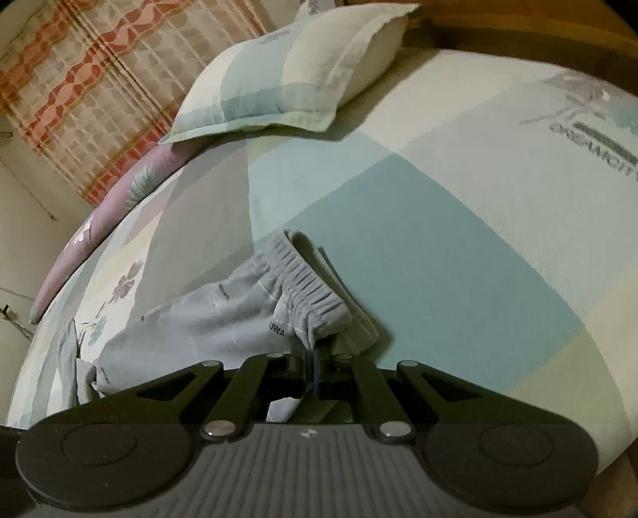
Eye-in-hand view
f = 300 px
- Judging from the image, how far is the grey shorts at pixel x=223, y=314 from the bunched elastic waistband at pixel x=314, y=295?
- 7.3 cm.
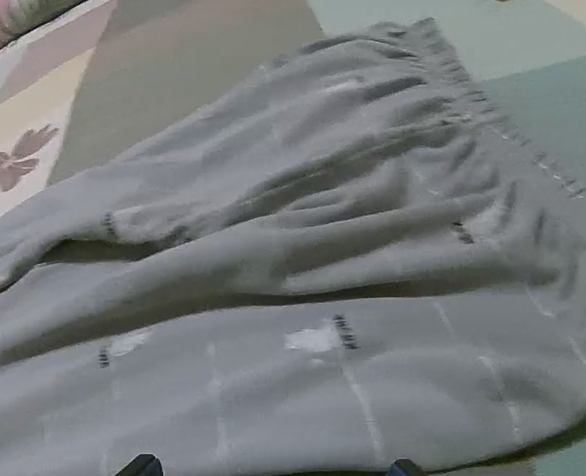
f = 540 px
- Judging from the image, how far is the spot at x=442, y=444 from the spot at x=207, y=33?
- 43.9 cm.
